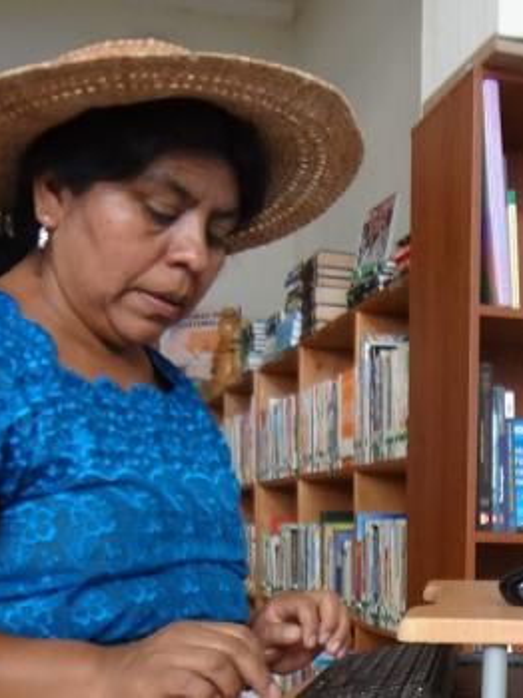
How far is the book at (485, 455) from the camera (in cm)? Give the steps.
Endpoints: (485, 361), (483, 529)
Actual size ≈ 30.6 cm
Size in the image = √((485 - 483)² + (529 - 361)²) = 168 px
Focal length ≈ 1000 px
Distance = focal length · actual size / size in the image = 1000 · 30.6 / 168 = 182.1 cm
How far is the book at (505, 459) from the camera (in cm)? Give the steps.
Endpoints: (504, 388), (504, 530)
Actual size ≈ 26.5 cm
Size in the image = 530 - 388 = 142 px
Distance = focal length · actual size / size in the image = 1000 · 26.5 / 142 = 186.6 cm
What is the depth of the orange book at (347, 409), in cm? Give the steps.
Endpoints: (346, 369), (346, 462)
Actual size ≈ 25.5 cm
Size in the image = 462 - 369 = 93 px
Distance = focal length · actual size / size in the image = 1000 · 25.5 / 93 = 274.2 cm
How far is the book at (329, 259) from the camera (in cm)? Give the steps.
Endpoints: (309, 257), (356, 262)
Actual size ≈ 14.9 cm
Size in the image = √((356 - 309)² + (262 - 257)²) = 47 px
Distance = focal length · actual size / size in the image = 1000 · 14.9 / 47 = 317.0 cm
